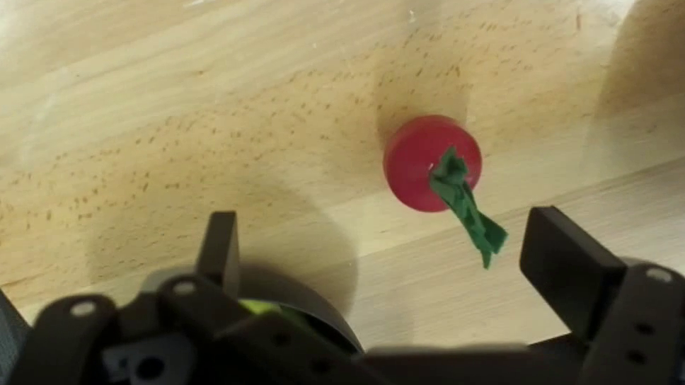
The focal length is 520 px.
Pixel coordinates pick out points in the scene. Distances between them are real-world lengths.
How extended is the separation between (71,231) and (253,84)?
0.145 meters

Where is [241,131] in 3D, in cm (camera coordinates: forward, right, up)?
(29.0, -5.7, 3.4)

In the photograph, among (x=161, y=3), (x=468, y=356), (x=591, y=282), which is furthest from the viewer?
(x=161, y=3)

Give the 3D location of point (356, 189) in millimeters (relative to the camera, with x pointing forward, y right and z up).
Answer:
(311, 8, 2)

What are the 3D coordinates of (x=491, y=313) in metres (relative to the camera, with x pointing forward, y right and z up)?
(0.353, 0.099, -0.082)

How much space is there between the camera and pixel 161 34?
0.266 meters

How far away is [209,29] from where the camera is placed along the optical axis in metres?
0.267

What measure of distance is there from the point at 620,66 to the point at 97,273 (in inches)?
12.90

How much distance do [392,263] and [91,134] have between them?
7.68 inches

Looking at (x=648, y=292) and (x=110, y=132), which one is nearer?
(x=648, y=292)

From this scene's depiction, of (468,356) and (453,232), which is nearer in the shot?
(468,356)

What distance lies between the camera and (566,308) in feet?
0.454

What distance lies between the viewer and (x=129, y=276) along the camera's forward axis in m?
0.322

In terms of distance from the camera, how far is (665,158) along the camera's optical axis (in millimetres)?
318

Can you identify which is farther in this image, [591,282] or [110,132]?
[110,132]

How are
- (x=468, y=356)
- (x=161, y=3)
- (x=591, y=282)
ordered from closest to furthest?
(x=468, y=356) → (x=591, y=282) → (x=161, y=3)

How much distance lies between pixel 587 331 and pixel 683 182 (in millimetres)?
248

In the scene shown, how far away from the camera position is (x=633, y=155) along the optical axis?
31.5cm

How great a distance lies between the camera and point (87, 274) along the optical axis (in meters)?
0.318

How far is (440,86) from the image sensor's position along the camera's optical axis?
292 millimetres

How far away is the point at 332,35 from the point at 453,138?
3.31 inches

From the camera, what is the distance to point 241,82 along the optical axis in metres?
0.279

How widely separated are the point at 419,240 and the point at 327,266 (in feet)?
0.198
